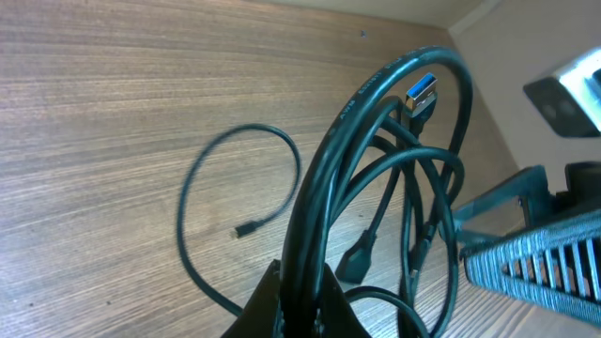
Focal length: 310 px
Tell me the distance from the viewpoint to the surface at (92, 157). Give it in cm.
about 29.4 cm
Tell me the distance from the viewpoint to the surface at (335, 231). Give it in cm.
about 40.5 cm
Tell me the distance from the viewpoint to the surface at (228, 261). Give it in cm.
about 32.4 cm
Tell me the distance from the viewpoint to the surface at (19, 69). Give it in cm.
about 28.9 cm
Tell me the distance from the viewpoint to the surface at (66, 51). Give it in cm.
about 31.6 cm
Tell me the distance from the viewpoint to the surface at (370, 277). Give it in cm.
about 40.7 cm
